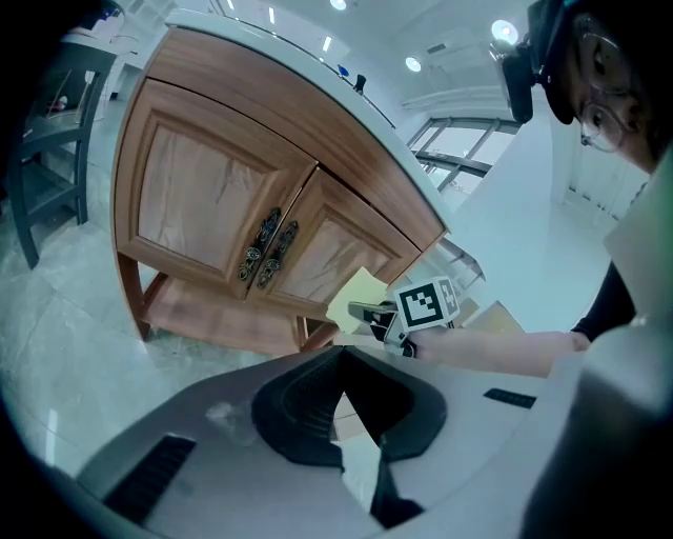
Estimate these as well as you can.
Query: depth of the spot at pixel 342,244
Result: Maybe 275 mm.
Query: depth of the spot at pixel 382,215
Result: Maybe 248 mm.
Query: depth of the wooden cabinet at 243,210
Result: Maybe 192 mm.
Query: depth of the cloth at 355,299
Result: Maybe 328 mm.
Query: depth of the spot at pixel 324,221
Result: Maybe 238 mm.
